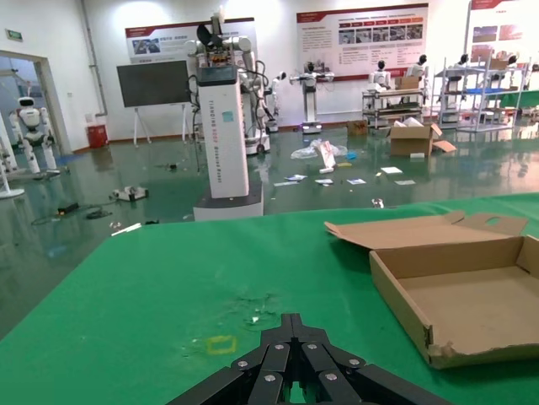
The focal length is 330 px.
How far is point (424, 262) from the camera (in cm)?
52.2
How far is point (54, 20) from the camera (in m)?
5.628
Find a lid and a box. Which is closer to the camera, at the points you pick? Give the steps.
Lid: at (450, 228), depth ~ 64.9 cm
Box: at (402, 83), depth ~ 573.3 cm
Compare the depths: 64.9 < 573.3
Closer to the camera: lid
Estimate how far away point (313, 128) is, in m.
6.219
